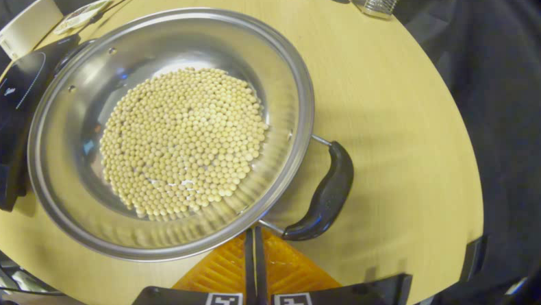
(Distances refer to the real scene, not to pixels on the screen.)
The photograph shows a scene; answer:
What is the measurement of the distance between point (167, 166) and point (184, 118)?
6.0 centimetres

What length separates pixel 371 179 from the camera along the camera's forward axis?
21.3cm

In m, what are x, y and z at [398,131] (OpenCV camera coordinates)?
(0.159, -0.027, 0.239)

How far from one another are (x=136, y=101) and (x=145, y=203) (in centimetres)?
13.6

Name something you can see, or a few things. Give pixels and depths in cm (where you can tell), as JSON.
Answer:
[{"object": "black induction cooktop", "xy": [4, 122]}, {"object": "steel pot", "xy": [90, 91], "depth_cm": 19.5}]

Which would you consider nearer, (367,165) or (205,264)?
(205,264)

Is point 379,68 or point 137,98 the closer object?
point 137,98

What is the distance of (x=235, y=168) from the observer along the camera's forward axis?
0.202 metres

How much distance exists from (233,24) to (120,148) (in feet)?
0.649

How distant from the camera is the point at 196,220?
17.4 centimetres

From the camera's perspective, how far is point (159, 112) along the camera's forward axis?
21.8cm

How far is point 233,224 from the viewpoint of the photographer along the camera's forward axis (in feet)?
0.433

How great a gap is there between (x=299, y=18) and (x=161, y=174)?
0.354 m

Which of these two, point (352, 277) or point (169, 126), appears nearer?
point (352, 277)

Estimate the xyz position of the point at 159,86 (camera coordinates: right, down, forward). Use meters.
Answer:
(-0.132, -0.090, 0.230)

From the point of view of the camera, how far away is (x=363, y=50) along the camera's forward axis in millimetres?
297

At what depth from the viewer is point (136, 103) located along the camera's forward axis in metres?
0.219

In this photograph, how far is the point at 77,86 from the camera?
179 mm
